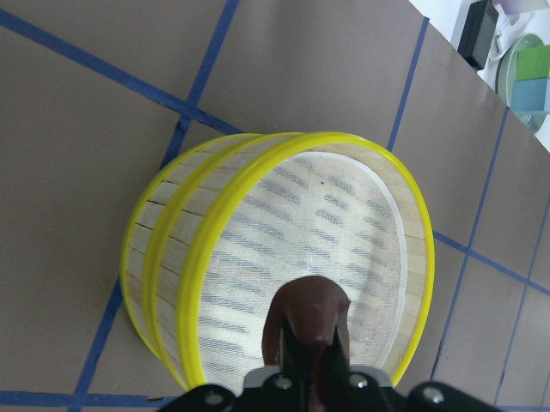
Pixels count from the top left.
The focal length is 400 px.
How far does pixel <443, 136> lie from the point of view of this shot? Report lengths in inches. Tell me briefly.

From where the picture was taken, pixel <443, 136> is about 21 in away.

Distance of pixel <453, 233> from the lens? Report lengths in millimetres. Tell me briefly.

Pixel <453, 233> appears at a camera distance of 571 mm.

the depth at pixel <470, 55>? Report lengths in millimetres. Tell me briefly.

Pixel <470, 55> lies at roughly 617 mm from the camera.

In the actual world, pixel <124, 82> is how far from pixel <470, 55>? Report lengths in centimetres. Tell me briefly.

The distance from pixel <124, 82> to pixel <470, 55> is 54 cm.

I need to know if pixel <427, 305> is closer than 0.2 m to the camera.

no

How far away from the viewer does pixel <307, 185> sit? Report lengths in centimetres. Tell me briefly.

In camera coordinates, pixel <307, 185> has a depth of 29 cm.

